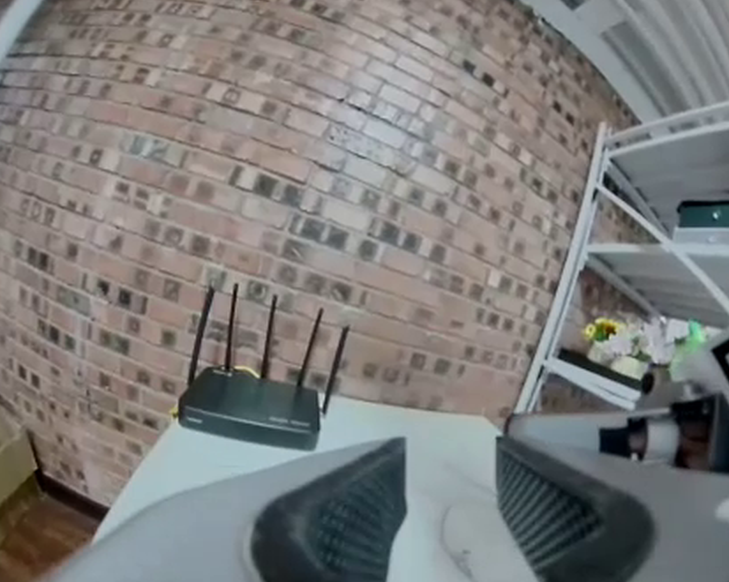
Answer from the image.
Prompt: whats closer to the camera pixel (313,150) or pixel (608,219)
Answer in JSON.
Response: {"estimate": "pixel (313,150)"}

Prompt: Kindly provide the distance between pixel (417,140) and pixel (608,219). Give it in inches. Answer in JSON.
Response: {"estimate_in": 33.0}

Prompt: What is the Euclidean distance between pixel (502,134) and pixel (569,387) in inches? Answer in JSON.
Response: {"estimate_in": 38.3}

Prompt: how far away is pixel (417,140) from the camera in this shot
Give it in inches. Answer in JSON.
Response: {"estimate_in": 25.8}

